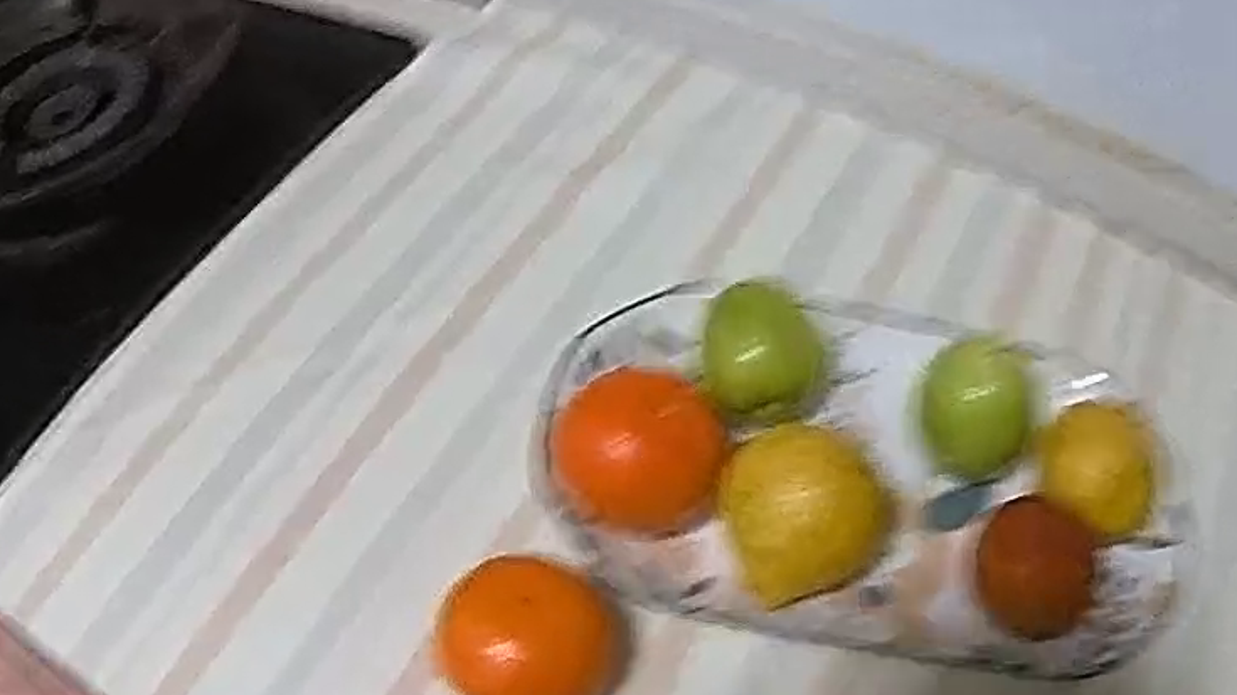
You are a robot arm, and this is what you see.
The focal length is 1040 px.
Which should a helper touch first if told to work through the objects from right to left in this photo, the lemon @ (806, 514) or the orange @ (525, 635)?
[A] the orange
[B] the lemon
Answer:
B
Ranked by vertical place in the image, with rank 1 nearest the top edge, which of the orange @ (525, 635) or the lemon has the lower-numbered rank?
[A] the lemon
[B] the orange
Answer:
A
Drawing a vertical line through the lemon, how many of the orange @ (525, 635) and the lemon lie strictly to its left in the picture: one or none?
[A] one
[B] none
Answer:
A
